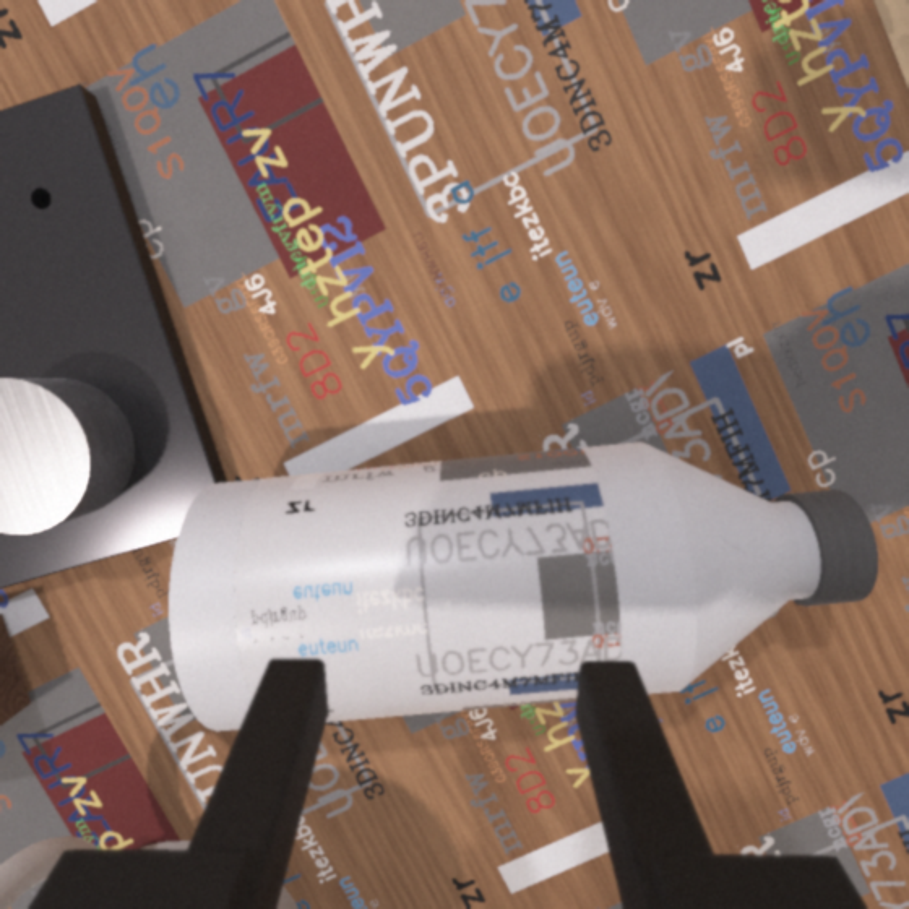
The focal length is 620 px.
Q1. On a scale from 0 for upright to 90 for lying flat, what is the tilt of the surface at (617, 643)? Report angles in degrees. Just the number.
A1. 77

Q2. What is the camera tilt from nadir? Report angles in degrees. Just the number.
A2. 7

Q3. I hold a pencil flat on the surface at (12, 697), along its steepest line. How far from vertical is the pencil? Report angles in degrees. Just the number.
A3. 0

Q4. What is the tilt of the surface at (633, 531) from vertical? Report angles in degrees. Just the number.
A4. 61

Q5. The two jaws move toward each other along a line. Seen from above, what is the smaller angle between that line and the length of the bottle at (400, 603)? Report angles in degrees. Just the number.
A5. 6

